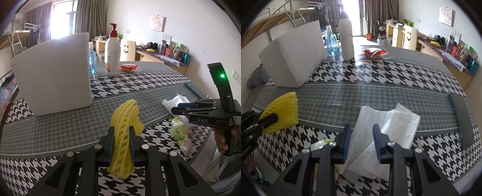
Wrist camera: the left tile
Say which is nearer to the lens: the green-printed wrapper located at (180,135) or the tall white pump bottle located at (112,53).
green-printed wrapper
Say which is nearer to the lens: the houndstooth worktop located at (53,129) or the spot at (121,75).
houndstooth worktop located at (53,129)
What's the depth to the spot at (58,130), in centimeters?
15.4
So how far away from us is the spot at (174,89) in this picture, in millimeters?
329
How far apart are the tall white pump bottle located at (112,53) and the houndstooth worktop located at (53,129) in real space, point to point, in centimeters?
28.7
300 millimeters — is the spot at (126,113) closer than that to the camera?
yes
